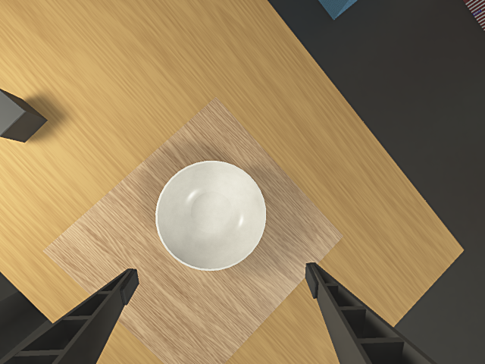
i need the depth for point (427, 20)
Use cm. 128.8 cm
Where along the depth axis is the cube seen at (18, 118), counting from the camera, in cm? 37.6 cm
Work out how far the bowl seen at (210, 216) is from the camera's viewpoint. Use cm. 46.4 cm
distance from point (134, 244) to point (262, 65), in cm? 42.2 cm
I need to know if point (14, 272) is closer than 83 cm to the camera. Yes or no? Yes
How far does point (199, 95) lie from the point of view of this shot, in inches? 18.5 in
